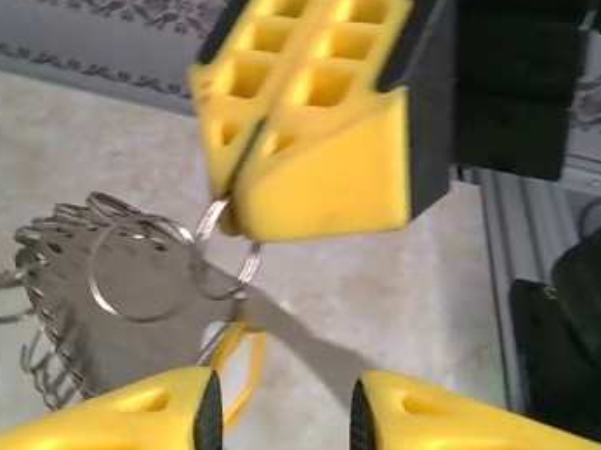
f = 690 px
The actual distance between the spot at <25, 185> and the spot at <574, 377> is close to 456mm.
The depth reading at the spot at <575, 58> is 168mm.
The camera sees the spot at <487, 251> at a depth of 638mm.
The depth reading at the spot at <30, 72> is 706mm.
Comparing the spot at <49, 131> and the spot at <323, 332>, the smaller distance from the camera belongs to the spot at <323, 332>.
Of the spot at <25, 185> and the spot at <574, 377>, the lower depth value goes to the spot at <574, 377>.
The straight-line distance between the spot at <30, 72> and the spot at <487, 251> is 500mm.
